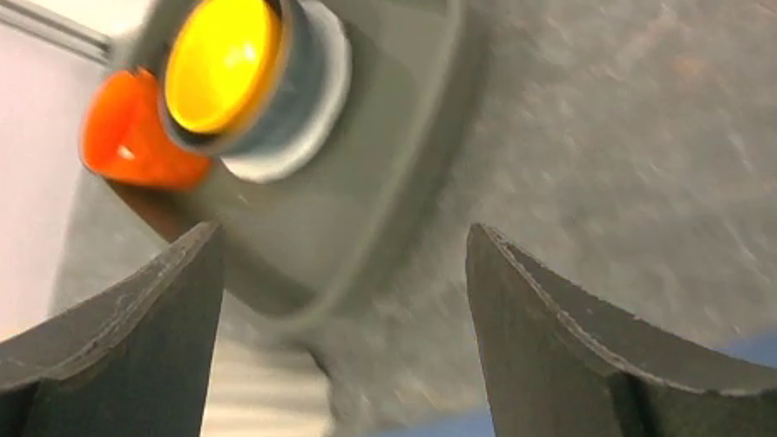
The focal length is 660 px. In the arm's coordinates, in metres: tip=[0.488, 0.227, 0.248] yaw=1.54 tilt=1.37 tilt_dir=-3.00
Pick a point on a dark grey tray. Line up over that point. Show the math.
Dark grey tray: pixel (314, 237)
Going straight down, the gripper lands at: (662, 349)
Offset right in the image ≈ -0.218 m
Offset up in the image ≈ 0.099 m
Image right, in the arm's axes = (cos(yaw), sin(yaw)) = (cos(1.54), sin(1.54)) = (0.031, 1.000)
Image up, in the arm's axes = (-sin(yaw), cos(yaw)) = (-1.000, 0.031)
Move = offset right × image right + offset up × image up = -0.218 × (0.031, 1.000) + 0.099 × (-1.000, 0.031) = (-0.106, -0.215) m
Goal = tip + move = (0.488, 0.227) + (-0.106, -0.215) = (0.382, 0.012) m
Distance to move = √((-0.106)² + (-0.215)²) = 0.240 m
Already lined up (within 0.02 m)? 0.240 ≥ 0.02, so no
